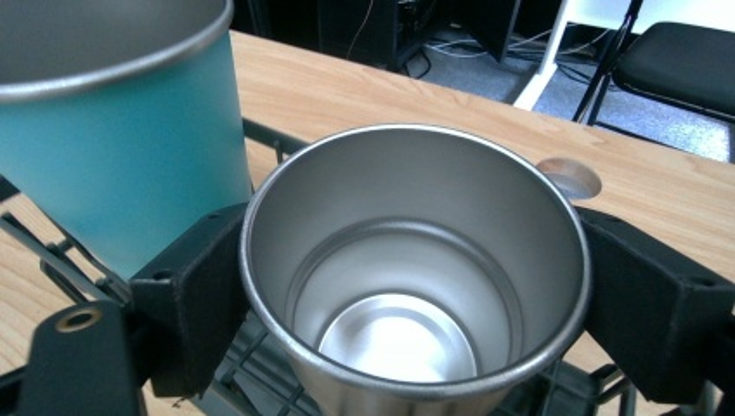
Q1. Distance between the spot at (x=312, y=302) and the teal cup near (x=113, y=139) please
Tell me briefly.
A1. Close to 2.8 in.

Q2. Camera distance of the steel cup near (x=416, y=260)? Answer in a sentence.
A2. It's about 5.2 in away.

